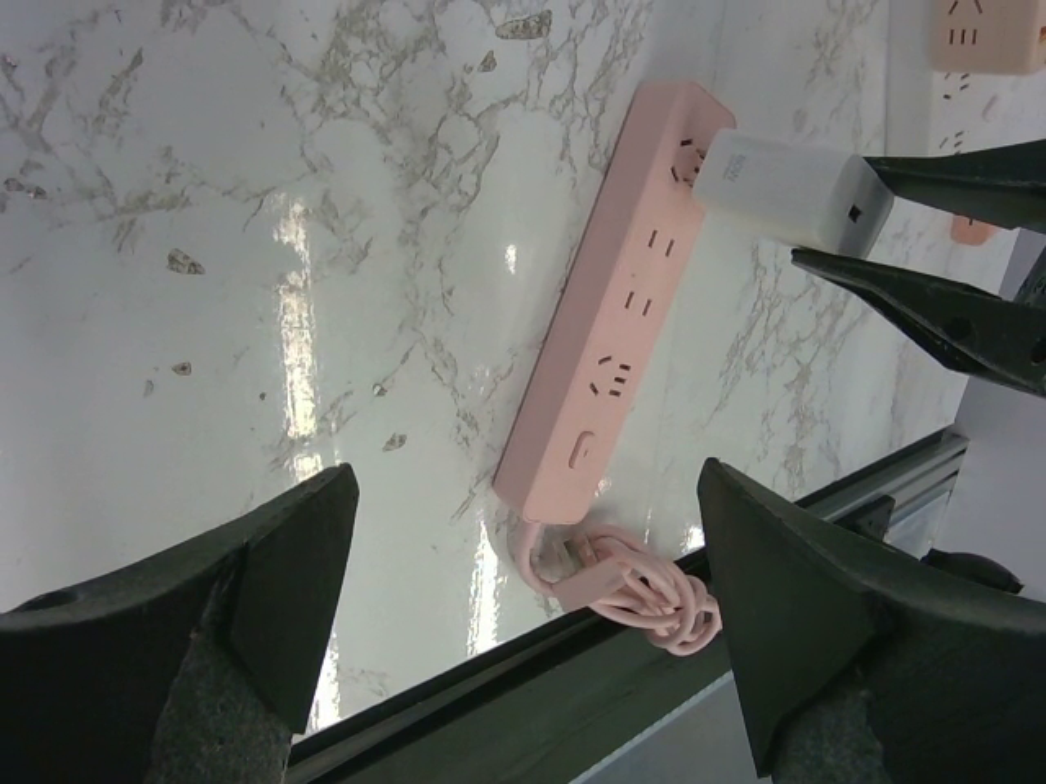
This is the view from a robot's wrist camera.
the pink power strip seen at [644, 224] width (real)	4.8 centimeters
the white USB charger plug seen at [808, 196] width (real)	3.4 centimeters
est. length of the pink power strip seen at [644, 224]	19.9 centimeters
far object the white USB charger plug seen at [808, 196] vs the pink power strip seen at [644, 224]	the pink power strip
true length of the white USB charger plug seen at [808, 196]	7.4 centimeters
